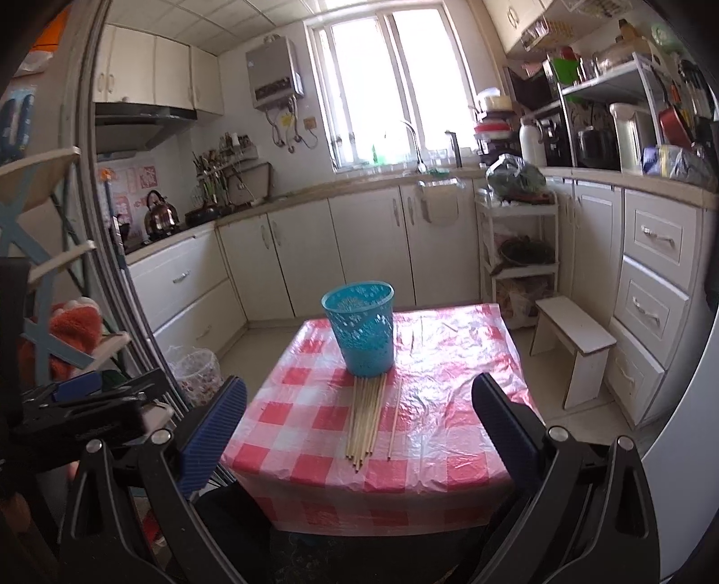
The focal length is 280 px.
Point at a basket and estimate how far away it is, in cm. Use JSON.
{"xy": [358, 311], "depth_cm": 46.5}
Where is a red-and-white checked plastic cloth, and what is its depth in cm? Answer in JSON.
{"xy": [445, 477], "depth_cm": 29.7}
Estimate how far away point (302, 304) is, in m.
1.660
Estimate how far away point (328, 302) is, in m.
0.541
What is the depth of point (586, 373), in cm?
68.0
